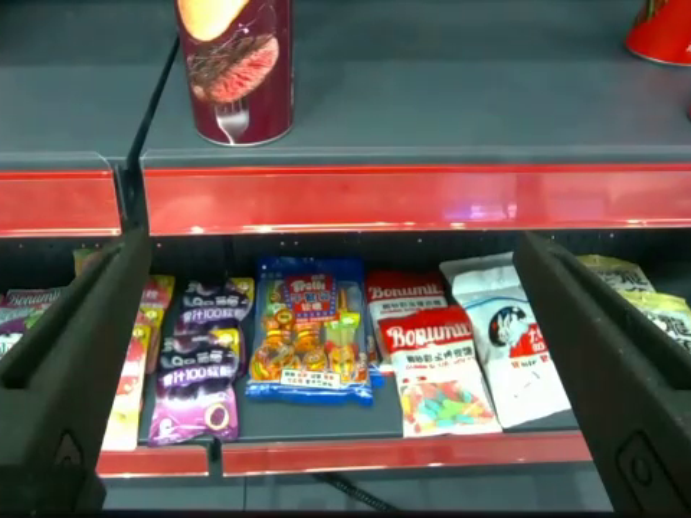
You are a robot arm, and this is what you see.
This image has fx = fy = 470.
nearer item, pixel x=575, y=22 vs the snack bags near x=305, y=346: pixel x=575, y=22
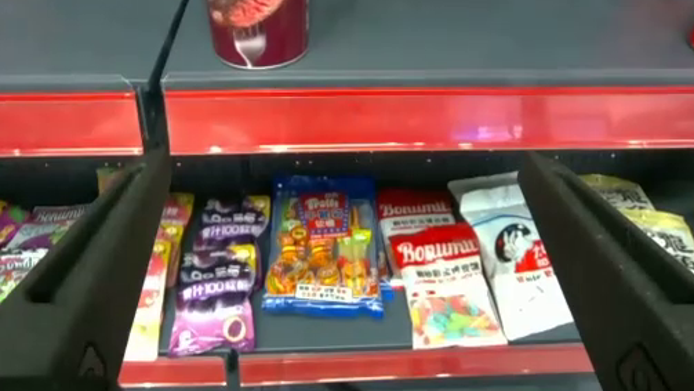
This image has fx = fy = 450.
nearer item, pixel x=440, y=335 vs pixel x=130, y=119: pixel x=130, y=119
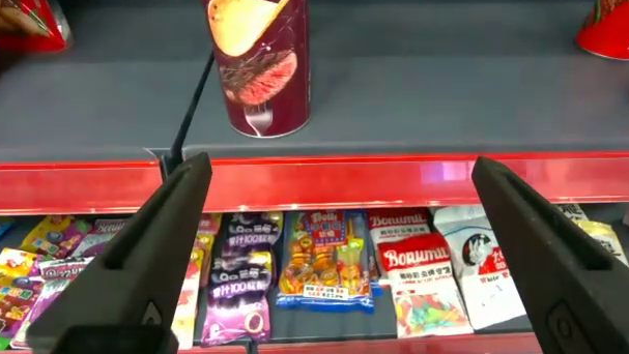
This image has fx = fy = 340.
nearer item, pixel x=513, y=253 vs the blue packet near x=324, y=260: pixel x=513, y=253
